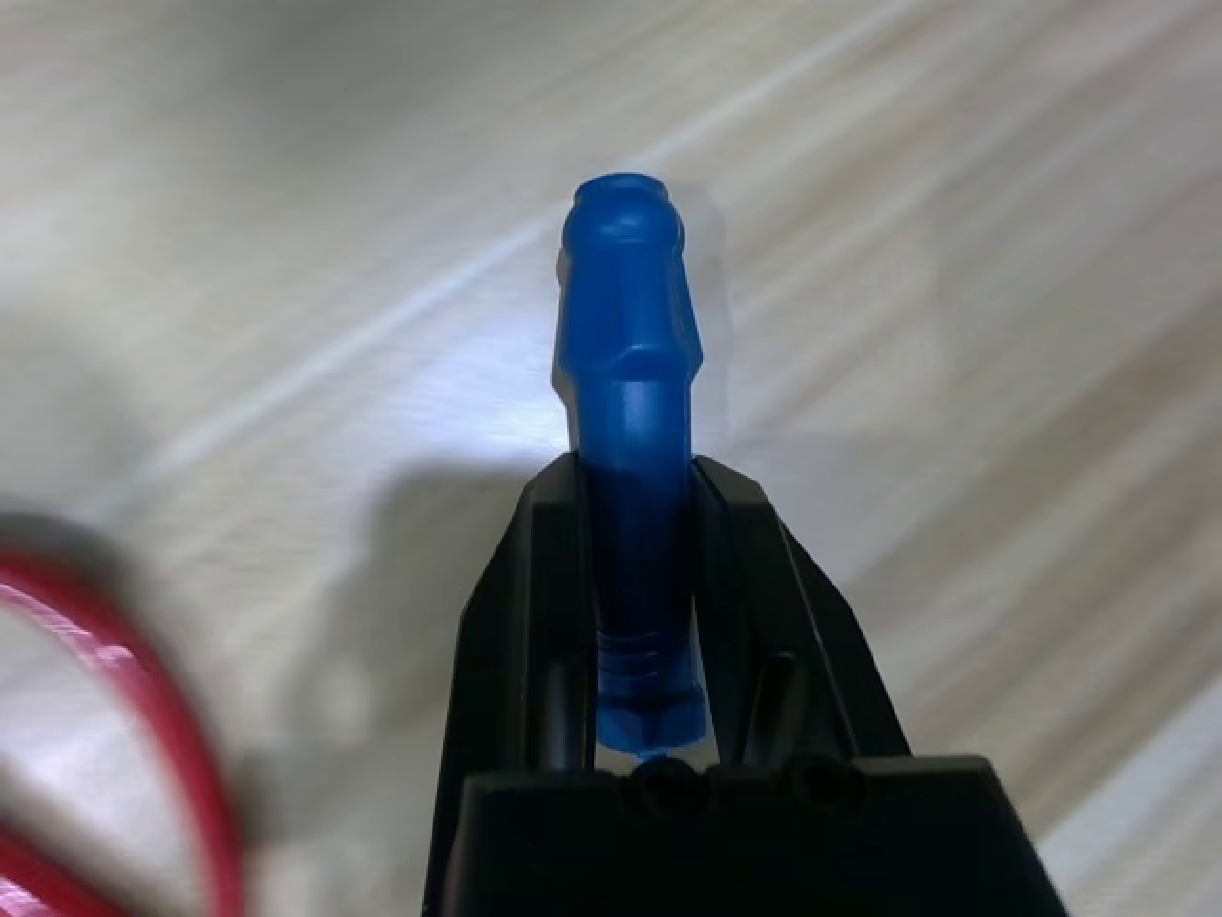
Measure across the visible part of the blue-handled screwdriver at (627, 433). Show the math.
Real size ≈ 9.6 cm
Edges: (625, 174), (631, 751)
Size in the image = sqrt((631 - 625)^2 + (751 - 174)^2) = 577 px
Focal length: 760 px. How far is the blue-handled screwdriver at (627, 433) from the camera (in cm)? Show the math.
Depth = focal length * real size / size in the image = 760 * 9.6 / 577 = 12.6 cm
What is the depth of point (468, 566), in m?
0.141
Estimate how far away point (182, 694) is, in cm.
13.2
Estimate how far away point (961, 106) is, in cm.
16.0
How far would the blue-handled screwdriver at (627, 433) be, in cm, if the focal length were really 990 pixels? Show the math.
Depth = focal length * real size / size in the image = 990 * 9.6 / 577 = 16.5 cm
